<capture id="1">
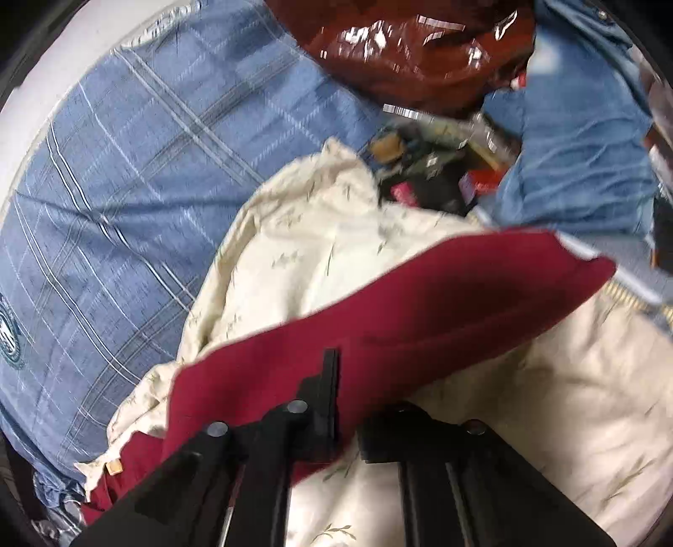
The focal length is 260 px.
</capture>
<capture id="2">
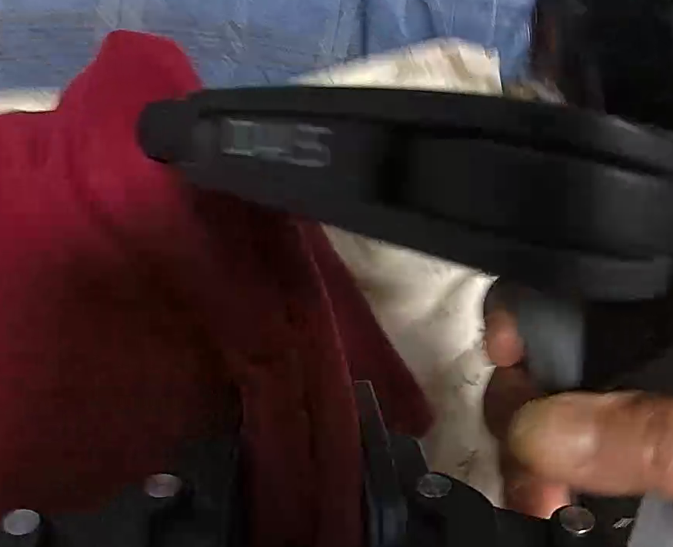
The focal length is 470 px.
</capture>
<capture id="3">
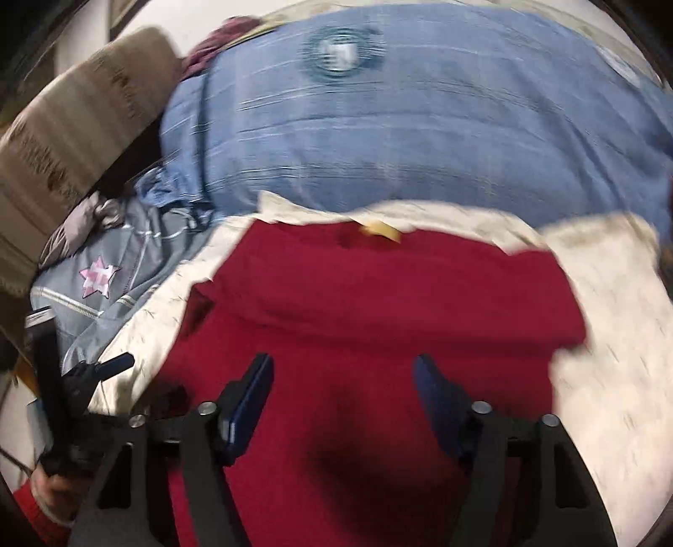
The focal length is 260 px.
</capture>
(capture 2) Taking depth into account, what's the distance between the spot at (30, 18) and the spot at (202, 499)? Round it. 0.25 meters
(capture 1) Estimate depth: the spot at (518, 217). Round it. 0.15 meters
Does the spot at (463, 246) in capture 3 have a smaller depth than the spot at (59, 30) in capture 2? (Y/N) N
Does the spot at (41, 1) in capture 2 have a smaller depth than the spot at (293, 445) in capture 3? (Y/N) N
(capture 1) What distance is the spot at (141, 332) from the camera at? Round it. 0.25 meters
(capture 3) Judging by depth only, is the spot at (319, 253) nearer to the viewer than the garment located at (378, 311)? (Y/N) N
